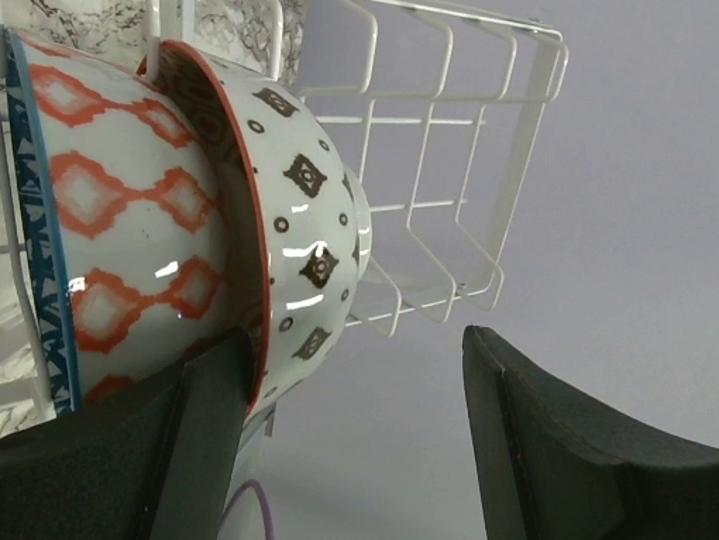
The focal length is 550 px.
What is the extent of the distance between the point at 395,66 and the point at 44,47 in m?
0.43

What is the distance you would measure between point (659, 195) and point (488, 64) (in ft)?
0.64

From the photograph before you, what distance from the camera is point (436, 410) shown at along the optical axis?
0.61 meters

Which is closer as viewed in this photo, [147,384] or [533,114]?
[147,384]

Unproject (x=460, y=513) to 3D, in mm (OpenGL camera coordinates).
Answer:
(119, -288, -647)

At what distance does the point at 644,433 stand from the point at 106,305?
0.328 ft

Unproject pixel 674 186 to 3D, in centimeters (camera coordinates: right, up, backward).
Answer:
(28.1, 7.4, -47.8)

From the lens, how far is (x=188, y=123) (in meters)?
0.15

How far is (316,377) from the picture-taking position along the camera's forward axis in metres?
0.64

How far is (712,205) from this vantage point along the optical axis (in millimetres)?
473

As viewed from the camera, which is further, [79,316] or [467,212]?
[467,212]

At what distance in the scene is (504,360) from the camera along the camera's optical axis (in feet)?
0.37

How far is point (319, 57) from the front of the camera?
51.4 cm

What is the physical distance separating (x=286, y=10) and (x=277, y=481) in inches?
21.53

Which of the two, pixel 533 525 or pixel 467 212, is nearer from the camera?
pixel 533 525

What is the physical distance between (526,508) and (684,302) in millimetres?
503

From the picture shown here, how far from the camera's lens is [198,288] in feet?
0.42

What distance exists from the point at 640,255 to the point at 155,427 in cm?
51.1

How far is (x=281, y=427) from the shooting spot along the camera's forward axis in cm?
67.8

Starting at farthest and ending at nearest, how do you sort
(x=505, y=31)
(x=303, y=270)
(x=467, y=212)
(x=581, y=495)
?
1. (x=467, y=212)
2. (x=505, y=31)
3. (x=303, y=270)
4. (x=581, y=495)

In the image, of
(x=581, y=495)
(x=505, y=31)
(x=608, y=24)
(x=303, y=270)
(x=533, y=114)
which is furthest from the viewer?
(x=608, y=24)

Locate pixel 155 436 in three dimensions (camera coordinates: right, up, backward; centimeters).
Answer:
(-3.2, -2.6, -8.8)

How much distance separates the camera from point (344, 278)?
0.463ft
